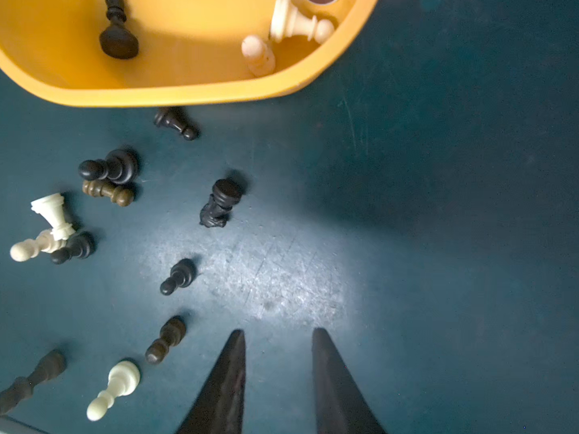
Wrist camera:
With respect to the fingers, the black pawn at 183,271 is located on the left.
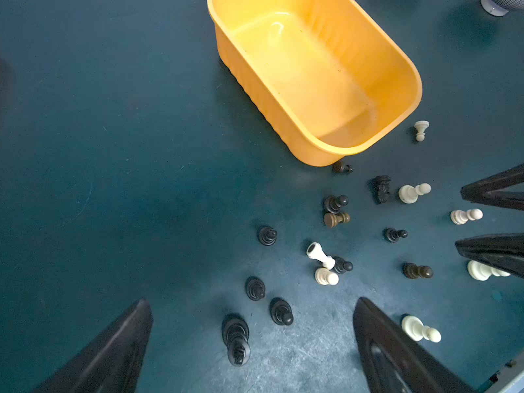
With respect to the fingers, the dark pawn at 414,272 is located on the right.
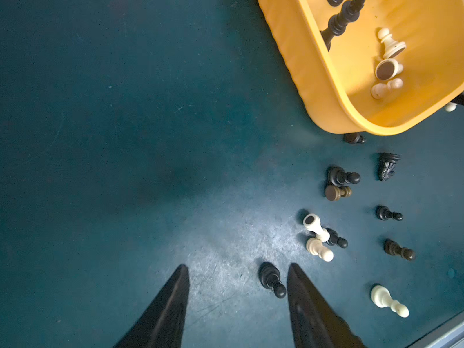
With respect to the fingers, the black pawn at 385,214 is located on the right.
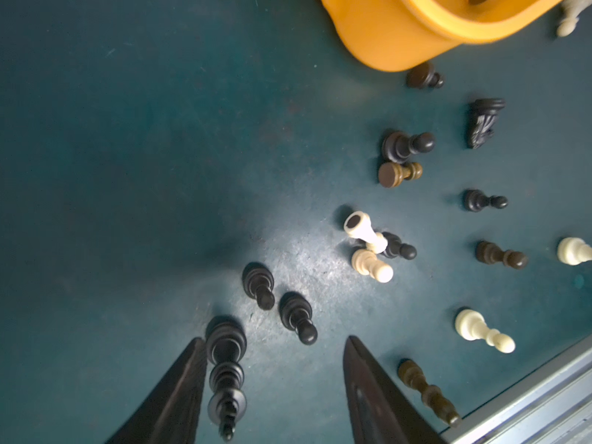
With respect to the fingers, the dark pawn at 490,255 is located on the right.
